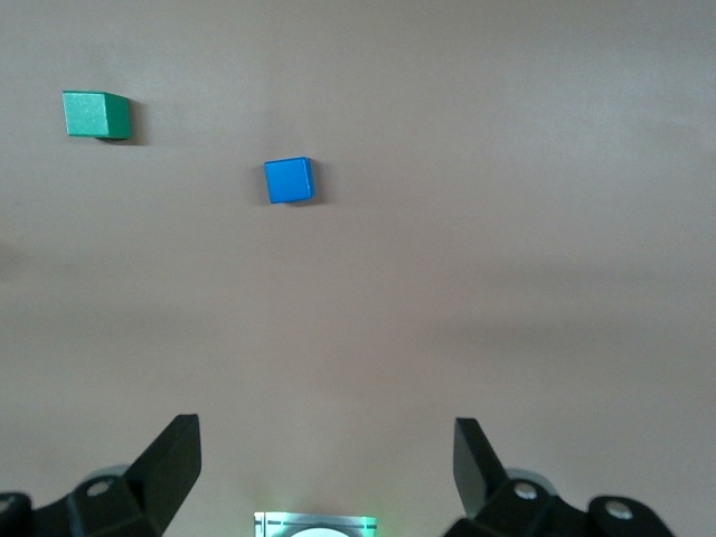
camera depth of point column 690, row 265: 59 centimeters
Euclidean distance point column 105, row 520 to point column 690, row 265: 71 centimeters
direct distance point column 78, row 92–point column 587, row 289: 68 centimeters
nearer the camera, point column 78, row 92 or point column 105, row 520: Point column 105, row 520
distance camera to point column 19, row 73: 53 centimeters
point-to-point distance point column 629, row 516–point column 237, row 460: 67 centimeters
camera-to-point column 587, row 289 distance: 60 centimeters
